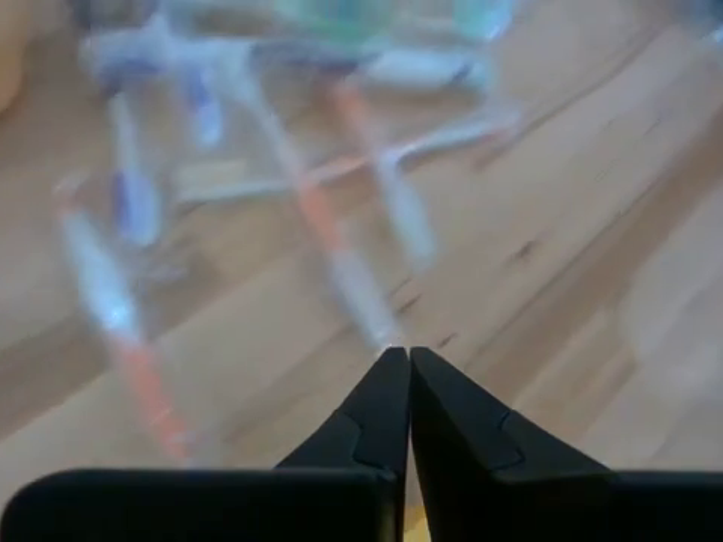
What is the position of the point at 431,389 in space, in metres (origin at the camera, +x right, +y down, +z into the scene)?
(0.012, 0.020, 0.083)

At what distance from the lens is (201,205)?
0.21 m

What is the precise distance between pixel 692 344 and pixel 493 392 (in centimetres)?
16.3

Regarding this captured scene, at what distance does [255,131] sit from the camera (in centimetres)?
22.0

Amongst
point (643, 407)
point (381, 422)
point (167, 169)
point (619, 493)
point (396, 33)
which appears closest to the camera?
point (619, 493)

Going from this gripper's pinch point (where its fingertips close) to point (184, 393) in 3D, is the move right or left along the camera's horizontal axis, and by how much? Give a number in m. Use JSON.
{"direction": "left", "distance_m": 0.084}

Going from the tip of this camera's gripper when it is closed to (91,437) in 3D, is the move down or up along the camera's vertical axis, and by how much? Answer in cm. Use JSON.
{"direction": "down", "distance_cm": 4.3}

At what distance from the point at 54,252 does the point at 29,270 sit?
11 mm

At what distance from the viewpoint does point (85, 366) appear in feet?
0.61

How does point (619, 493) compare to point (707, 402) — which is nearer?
point (619, 493)

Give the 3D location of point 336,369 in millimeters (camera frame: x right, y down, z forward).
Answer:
(-11, 45, 224)

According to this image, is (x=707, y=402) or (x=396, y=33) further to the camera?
(x=707, y=402)

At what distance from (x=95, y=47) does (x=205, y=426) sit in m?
0.15

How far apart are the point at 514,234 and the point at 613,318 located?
0.09 metres

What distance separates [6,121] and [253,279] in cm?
11.3

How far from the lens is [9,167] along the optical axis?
19.0 cm

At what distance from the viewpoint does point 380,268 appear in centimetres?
24.1

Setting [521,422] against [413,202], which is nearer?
[521,422]

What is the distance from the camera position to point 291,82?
0.23 m

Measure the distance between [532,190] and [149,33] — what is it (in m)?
0.21

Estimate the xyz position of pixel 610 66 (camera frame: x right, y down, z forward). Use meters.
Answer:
(0.173, -0.142, 0.334)

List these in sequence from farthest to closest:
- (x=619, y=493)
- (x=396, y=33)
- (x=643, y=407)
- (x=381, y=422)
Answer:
1. (x=643, y=407)
2. (x=396, y=33)
3. (x=381, y=422)
4. (x=619, y=493)

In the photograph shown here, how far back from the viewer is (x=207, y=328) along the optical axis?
0.21 m

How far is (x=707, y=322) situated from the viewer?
324 mm

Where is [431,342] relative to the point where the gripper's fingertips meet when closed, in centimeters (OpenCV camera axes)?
(2.3, 1.6, 13.5)

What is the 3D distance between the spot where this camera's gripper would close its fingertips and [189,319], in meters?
0.13

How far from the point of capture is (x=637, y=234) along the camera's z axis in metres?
0.31
